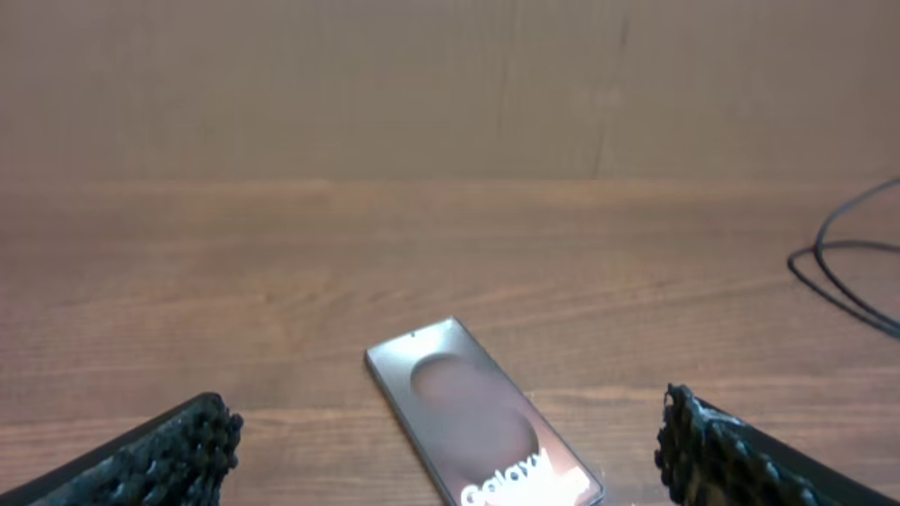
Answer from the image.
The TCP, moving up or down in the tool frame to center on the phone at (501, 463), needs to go 150 mm down.
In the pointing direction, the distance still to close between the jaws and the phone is 110 mm.
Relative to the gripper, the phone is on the right.
